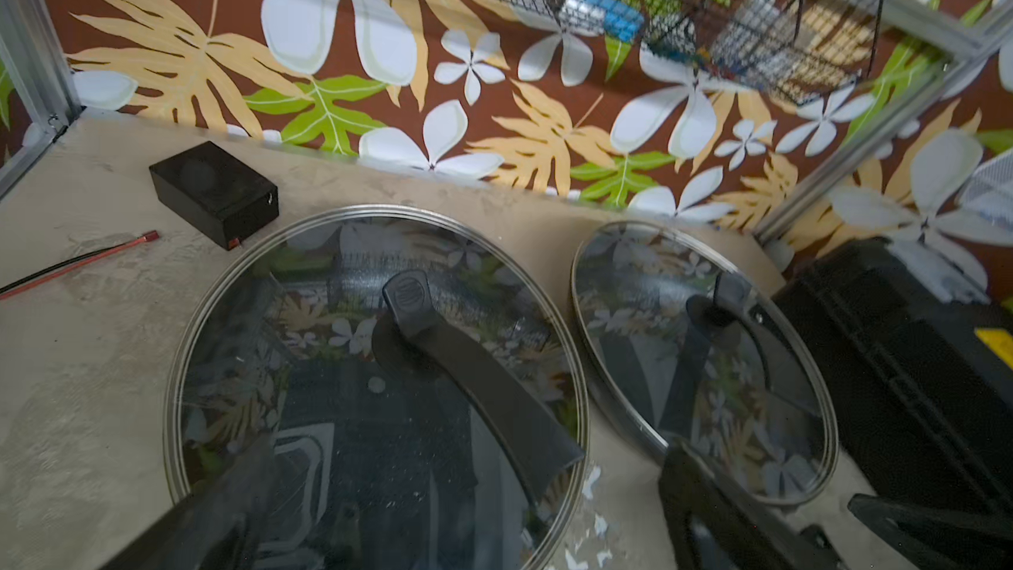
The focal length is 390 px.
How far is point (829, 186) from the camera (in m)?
0.748
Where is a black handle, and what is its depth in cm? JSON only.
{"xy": [540, 448], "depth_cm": 20.3}
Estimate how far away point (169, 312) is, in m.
0.360
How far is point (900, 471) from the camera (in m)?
0.462
